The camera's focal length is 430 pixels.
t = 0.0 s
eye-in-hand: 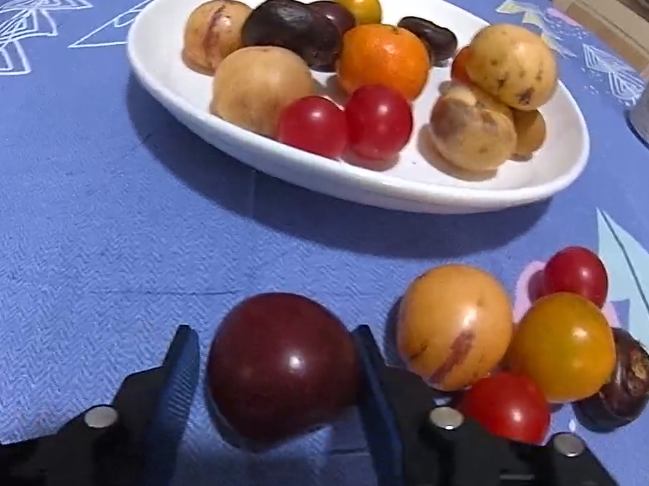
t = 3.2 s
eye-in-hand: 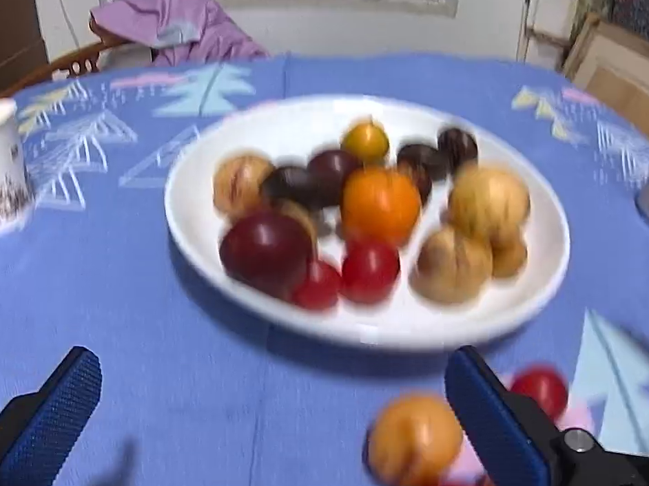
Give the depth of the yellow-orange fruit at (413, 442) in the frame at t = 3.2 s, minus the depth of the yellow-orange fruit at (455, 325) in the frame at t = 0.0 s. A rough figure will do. 1 inch
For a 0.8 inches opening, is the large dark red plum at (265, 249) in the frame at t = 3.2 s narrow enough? No
